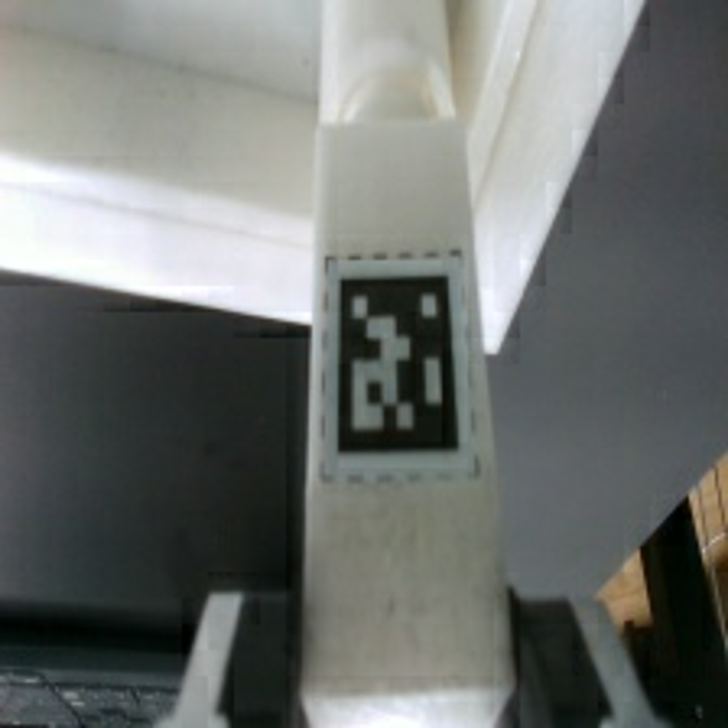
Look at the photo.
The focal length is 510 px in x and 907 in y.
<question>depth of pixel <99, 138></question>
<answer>0.132 m</answer>
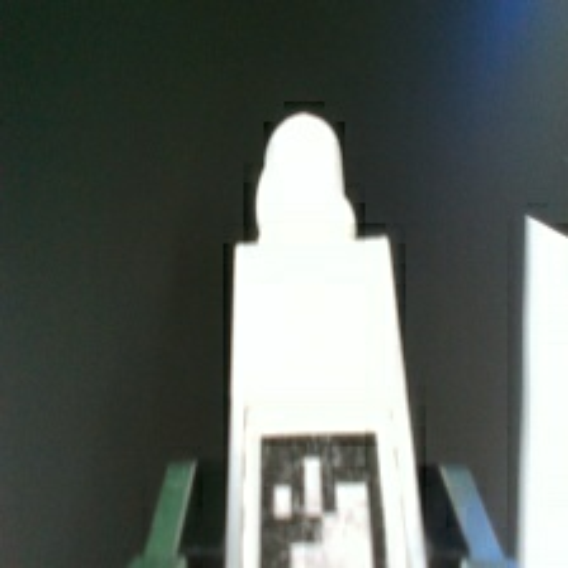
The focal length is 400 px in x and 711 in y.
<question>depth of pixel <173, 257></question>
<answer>0.122 m</answer>
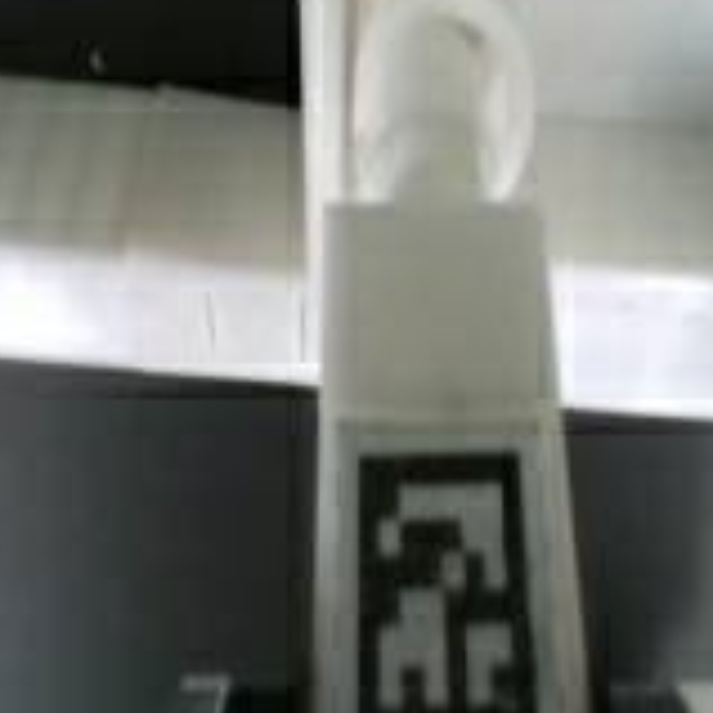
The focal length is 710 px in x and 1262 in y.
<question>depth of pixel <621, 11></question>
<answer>0.144 m</answer>
